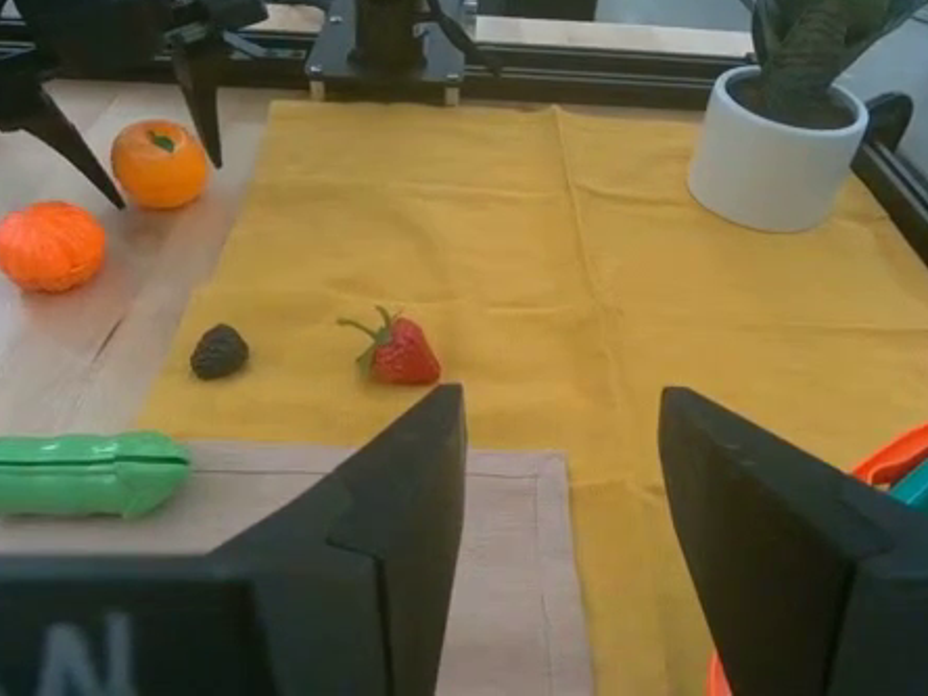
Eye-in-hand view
Question: In image terms, which way, right or left, should the gripper shift to go from the green pod over to the strawberry at pixel <396, 350>?
1) left 2) right
Answer: 2)

Question: In top-left-origin pixel coordinates, would checking whether the y of the strawberry at pixel <396, 350> is below the y of the green pod numerically return true?
1) no 2) yes
Answer: 2)

Question: Suppose the dark berry is dragged straight away from the green pod. Which way does it move in the camera's view, left or right?
1) left 2) right
Answer: 2)

Question: If the camera were level and pointing due south, would the dark berry be toward the west or east?
1) west 2) east
Answer: 2)

Question: If the photo were rotated 90 degrees clockwise, which would be further right: the strawberry at pixel <396, 350> or the green pod?
1) the green pod 2) the strawberry
Answer: 2)

Question: Taking the gripper as zero, is the strawberry at pixel <396, 350>'s sideways error toward the camera's right or left?
1) right 2) left
Answer: 2)

